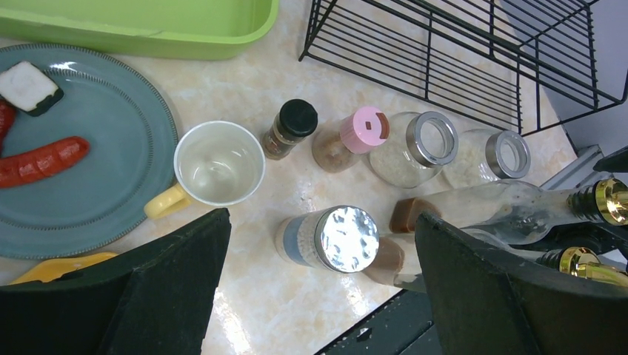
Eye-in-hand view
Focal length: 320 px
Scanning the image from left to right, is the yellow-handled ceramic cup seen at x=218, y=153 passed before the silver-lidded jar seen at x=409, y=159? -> Yes.
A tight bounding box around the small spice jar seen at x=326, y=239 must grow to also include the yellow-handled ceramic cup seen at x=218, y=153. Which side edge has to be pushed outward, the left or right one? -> Left.
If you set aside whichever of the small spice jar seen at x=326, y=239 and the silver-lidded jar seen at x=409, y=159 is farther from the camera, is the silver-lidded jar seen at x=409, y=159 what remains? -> No.
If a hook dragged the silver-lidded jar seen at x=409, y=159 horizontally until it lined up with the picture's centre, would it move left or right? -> Left.
